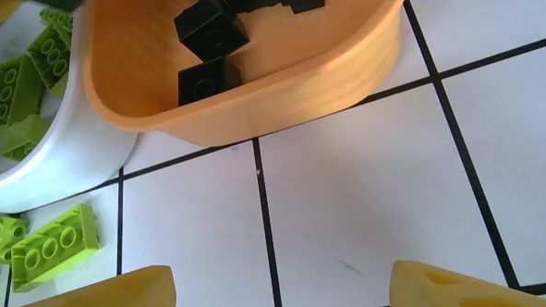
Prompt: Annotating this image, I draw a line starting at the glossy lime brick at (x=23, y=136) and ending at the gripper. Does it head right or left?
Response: right

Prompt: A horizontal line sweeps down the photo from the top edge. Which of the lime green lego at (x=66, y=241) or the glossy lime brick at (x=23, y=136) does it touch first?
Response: the glossy lime brick

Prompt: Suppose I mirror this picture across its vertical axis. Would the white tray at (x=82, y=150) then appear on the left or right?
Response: right

